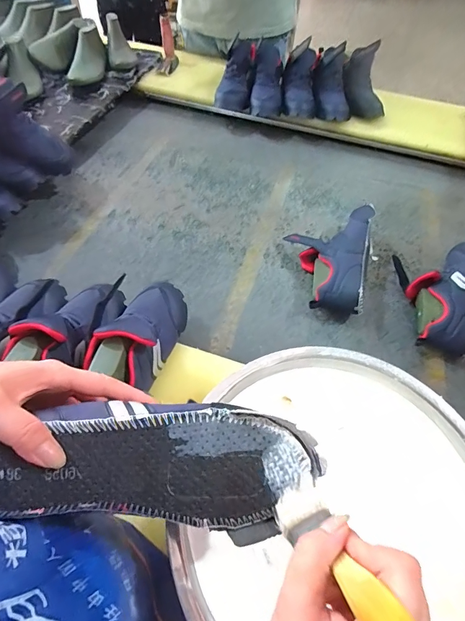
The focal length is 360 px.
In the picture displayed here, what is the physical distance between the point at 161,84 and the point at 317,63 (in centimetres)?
45.4

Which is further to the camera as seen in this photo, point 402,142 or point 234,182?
point 402,142

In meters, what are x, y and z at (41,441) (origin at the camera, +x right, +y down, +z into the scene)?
(-0.126, 0.086, 0.240)

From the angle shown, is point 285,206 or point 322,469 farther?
point 285,206

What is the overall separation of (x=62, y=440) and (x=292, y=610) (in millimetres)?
176

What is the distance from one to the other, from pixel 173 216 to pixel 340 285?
399 mm

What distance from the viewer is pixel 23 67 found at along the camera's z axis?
0.931m

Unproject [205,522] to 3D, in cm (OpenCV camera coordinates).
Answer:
(-1.9, 15.2, 26.1)

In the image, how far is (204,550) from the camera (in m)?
0.348

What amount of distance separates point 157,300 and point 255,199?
0.431 meters

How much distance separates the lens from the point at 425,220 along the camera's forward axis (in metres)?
0.841

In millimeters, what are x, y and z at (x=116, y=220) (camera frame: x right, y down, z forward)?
(-251, -193, 783)

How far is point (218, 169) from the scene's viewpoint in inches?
35.74

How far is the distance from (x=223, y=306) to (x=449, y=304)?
0.386 m

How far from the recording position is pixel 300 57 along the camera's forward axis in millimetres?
924

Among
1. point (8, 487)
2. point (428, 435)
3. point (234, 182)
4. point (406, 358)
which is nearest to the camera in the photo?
point (8, 487)

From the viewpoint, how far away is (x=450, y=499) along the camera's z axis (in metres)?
0.381

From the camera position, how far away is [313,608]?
0.188 meters

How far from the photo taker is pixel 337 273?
635mm

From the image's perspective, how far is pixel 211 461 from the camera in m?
0.259

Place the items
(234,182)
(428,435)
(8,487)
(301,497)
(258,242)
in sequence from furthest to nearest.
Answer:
(234,182) → (258,242) → (428,435) → (301,497) → (8,487)

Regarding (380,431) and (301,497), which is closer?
(301,497)

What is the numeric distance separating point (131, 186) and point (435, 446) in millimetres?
778
